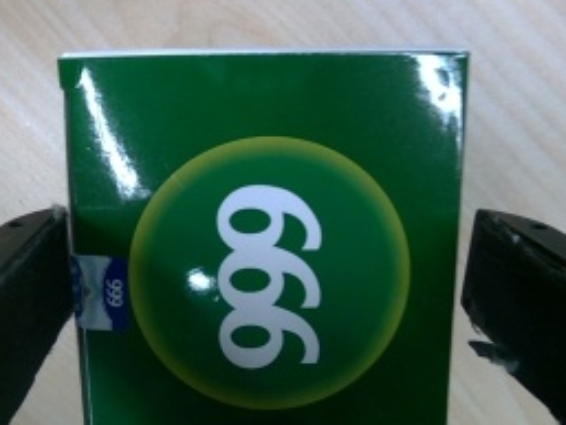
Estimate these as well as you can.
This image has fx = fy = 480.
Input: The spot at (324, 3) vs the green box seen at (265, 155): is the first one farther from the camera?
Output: yes
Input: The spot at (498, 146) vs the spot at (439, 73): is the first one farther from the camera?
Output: yes
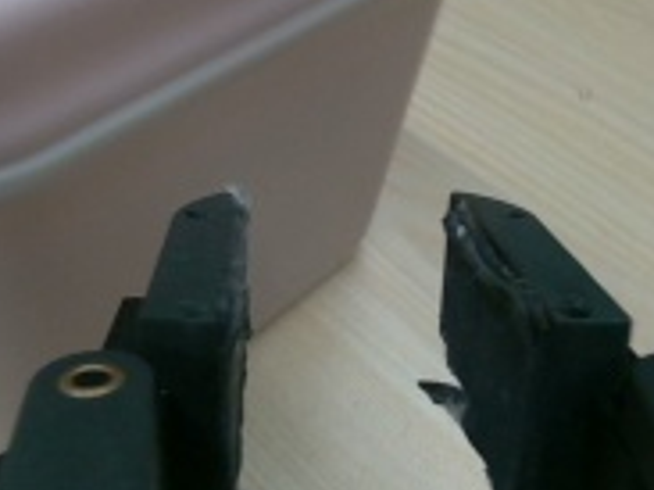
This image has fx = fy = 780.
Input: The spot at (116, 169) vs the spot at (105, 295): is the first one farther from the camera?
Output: no
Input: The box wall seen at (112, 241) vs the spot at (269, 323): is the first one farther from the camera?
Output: no
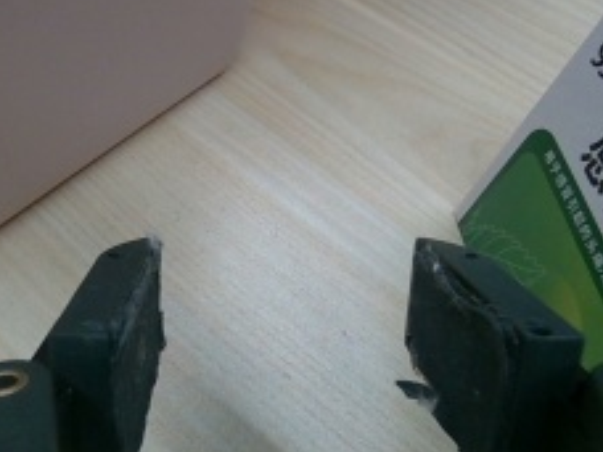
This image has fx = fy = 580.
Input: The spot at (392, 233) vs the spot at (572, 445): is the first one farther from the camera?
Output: yes
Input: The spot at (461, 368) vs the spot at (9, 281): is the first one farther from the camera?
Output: no
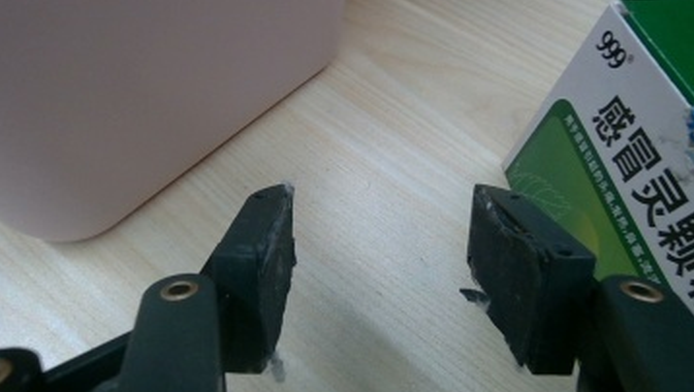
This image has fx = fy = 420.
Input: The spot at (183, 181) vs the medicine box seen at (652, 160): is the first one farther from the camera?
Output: yes
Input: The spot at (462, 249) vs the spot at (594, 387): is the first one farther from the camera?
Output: yes
